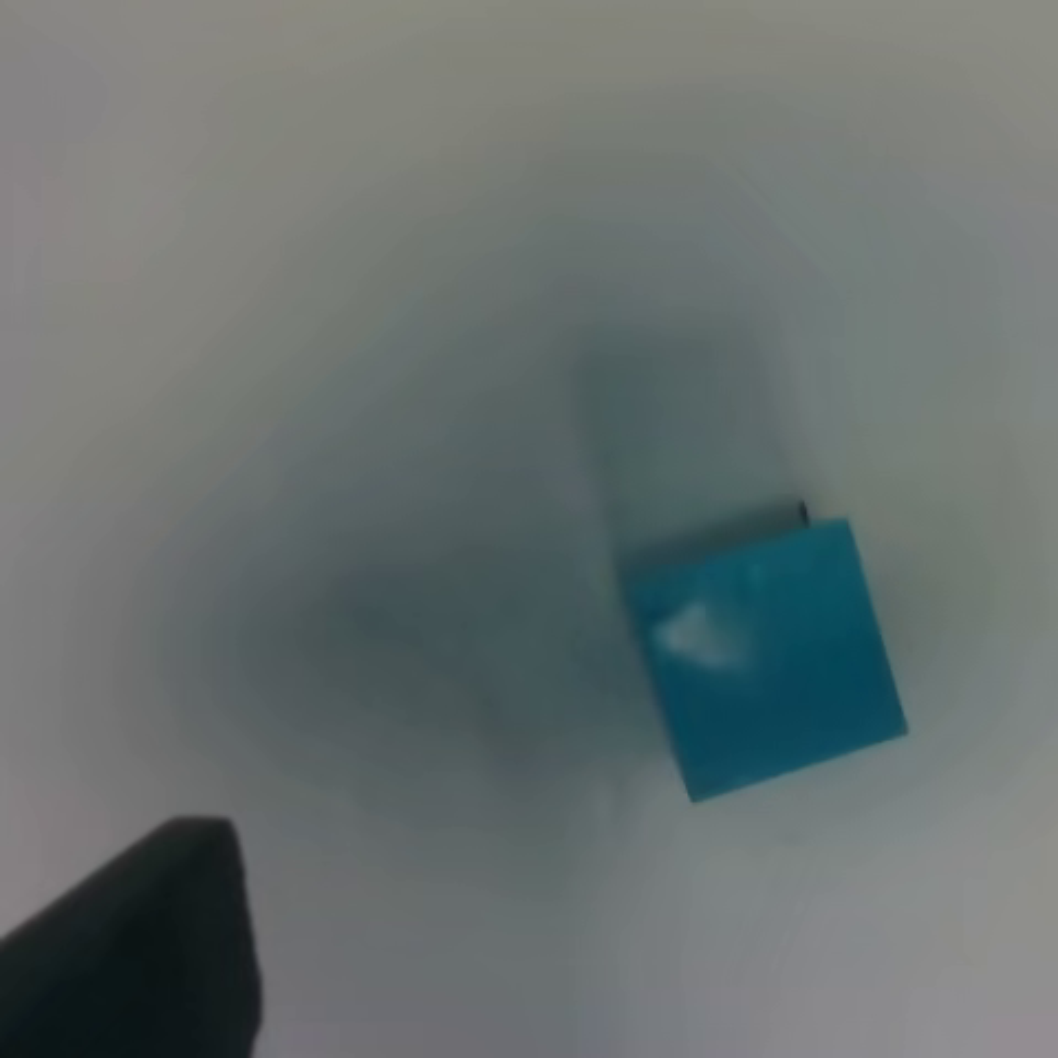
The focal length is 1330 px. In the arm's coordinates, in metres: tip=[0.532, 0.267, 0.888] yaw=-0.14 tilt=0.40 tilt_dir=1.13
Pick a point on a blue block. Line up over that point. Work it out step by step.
Blue block: at (761, 638)
Going straight down, the gripper lands at: (661, 699)
Offset right in the image ≈ 0.018 m
Offset up in the image ≈ 0.011 m
Image right, in the arm's axes = (cos(yaw), sin(yaw)) = (cos(-0.14), sin(-0.14)) = (0.990, -0.140)
Image up, in the arm's axes = (-sin(yaw), cos(yaw)) = (0.140, 0.990)
Move = offset right · image right + offset up · image up = 0.018 · (0.990, -0.140) + 0.011 · (0.140, 0.990) = (0.019, 0.008) m
Goal = tip + move = (0.532, 0.267) + (0.019, 0.008) = (0.551, 0.275) m
Length of the move = √(0.019² + 0.008²) = 0.021 m
Already lined up (within 0.02 m)? 0.021 ≥ 0.02, so no
